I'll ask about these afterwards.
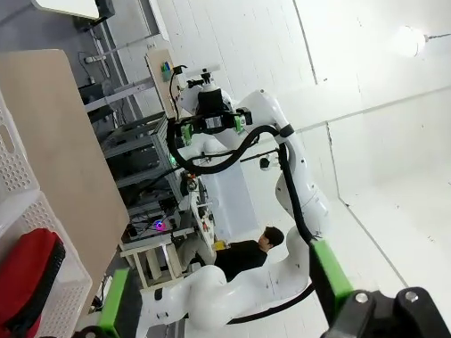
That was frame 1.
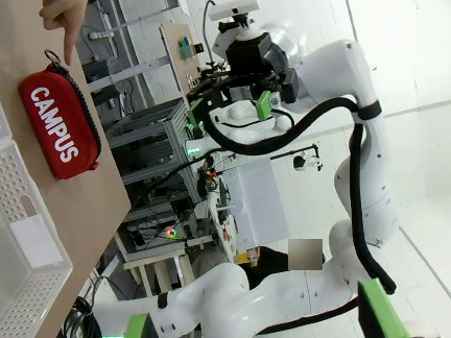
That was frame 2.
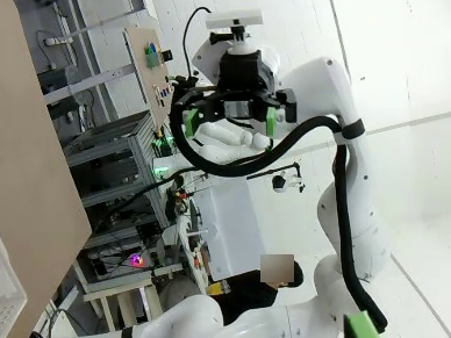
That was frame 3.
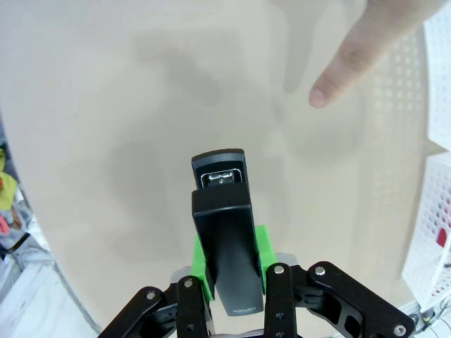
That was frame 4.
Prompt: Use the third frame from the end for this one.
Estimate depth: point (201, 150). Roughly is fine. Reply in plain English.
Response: Along the camera's viewing axis, point (201, 150) is 2.5m out.

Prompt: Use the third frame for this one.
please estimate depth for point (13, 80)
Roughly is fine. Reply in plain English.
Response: Point (13, 80) has a depth from the camera of 0.7m.

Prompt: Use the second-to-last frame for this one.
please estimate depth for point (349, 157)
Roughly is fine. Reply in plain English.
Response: The z-distance from the camera to point (349, 157) is 0.7m.

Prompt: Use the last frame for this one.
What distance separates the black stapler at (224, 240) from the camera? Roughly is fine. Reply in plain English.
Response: In camera coordinates, the black stapler at (224, 240) has a depth of 0.1m.

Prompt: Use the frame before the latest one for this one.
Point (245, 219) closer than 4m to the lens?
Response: yes

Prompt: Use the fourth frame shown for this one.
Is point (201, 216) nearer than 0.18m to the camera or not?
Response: yes

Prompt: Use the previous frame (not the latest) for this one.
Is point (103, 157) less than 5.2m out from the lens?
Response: yes

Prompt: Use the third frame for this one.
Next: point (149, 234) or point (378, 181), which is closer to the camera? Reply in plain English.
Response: In the depth comparison of point (149, 234) and point (378, 181), the closer one is point (149, 234).

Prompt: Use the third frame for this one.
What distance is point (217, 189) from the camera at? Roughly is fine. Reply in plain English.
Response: The distance between the camera and point (217, 189) comes out to 2.4m.

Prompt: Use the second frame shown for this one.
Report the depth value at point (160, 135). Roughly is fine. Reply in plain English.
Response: The distance between the lens and point (160, 135) is 2.5m.

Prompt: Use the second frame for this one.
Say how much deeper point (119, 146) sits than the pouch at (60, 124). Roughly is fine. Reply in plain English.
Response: Along the optical axis, point (119, 146) is offset behind the pouch at (60, 124) by 1.9m.

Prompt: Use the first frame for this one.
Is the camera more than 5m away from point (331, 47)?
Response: no

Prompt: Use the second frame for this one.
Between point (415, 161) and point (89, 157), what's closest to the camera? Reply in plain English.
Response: Of point (415, 161) and point (89, 157), nearest the camera position is point (89, 157).

